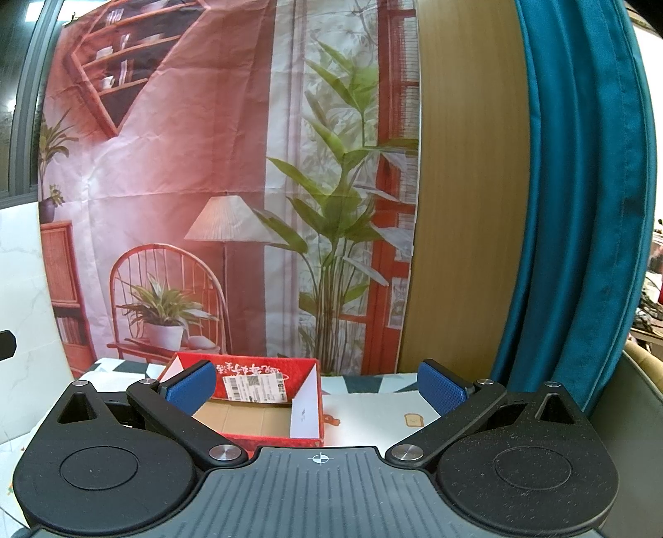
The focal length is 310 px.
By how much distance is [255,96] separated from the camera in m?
0.672

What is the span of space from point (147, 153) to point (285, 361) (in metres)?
0.675

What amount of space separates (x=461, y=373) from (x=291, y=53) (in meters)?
0.986

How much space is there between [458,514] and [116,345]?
1.138 metres

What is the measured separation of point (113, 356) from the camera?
91.4 centimetres

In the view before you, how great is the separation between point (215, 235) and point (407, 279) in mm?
531

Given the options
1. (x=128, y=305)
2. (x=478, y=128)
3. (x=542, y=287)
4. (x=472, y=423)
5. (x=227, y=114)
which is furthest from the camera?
(x=128, y=305)

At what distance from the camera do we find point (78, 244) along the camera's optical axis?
78.3cm

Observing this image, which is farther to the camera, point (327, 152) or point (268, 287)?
point (268, 287)

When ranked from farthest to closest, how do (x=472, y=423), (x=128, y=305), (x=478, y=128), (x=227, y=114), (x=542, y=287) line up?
(x=128, y=305) → (x=227, y=114) → (x=478, y=128) → (x=542, y=287) → (x=472, y=423)

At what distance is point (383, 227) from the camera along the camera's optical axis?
782 millimetres

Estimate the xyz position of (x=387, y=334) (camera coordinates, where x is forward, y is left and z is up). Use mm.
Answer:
(872, -198, -130)

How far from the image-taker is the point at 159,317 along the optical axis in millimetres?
867

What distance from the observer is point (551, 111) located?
1.178ft

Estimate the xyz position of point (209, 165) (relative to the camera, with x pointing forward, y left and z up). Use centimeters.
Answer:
(72.9, 28.4, 32.4)

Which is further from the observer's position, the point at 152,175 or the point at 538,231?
the point at 152,175

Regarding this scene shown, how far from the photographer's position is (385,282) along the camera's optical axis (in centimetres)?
82.6

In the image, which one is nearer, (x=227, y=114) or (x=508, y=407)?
(x=508, y=407)

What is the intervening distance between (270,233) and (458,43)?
29.02 inches

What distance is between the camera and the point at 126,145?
0.699 m

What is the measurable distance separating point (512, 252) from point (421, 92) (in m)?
0.472

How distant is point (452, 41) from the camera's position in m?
0.559

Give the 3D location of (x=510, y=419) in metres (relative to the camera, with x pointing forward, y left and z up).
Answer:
(0.074, -0.058, -0.039)
